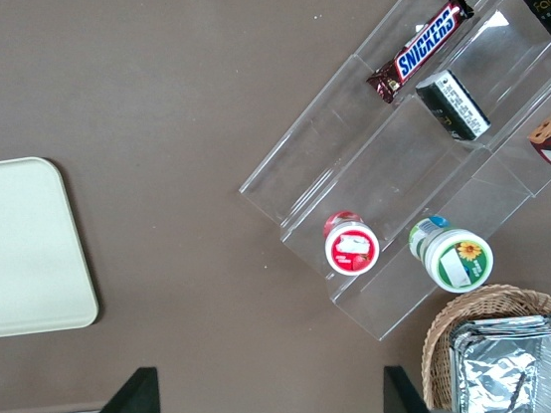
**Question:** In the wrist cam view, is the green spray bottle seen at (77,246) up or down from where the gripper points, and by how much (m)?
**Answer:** The camera can't see the green spray bottle from here.

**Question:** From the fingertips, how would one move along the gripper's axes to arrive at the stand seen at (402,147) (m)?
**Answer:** 0.131 m right, 0.120 m up and 0.312 m forward in the gripper frame.

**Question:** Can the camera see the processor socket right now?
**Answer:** Nope

